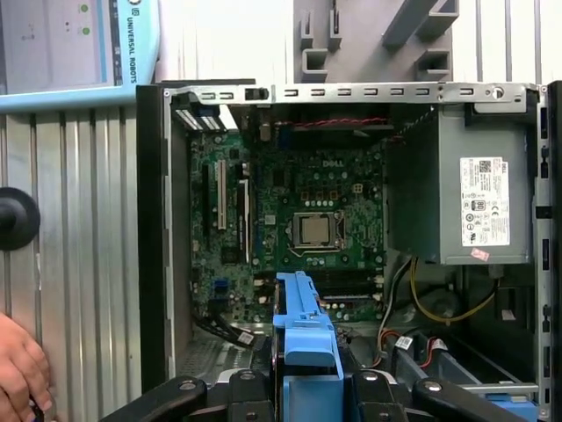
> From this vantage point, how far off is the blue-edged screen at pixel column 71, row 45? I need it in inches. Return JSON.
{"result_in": 16.8}
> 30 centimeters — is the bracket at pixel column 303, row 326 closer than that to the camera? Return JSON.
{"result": true}
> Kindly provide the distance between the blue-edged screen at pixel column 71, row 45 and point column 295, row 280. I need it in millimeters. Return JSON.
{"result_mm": 421}
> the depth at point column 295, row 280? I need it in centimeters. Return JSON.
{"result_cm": 22.9}
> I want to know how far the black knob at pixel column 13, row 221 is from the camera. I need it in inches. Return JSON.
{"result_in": 17.5}
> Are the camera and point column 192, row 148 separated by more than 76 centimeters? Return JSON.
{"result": false}
